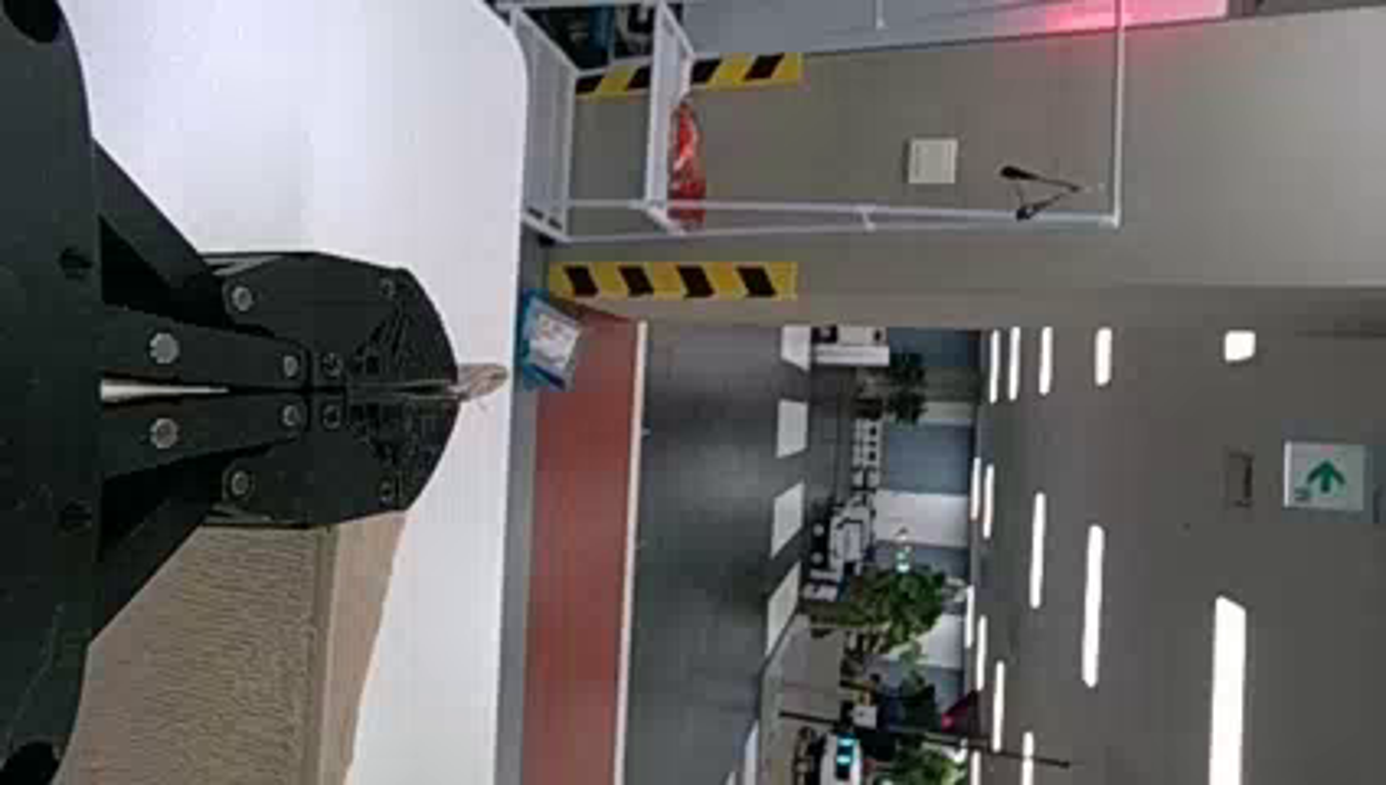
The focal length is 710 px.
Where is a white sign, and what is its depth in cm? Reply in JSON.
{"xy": [1325, 466], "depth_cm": 240.3}
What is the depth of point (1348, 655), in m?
2.528
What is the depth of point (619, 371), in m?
2.943
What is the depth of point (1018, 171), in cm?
179.7
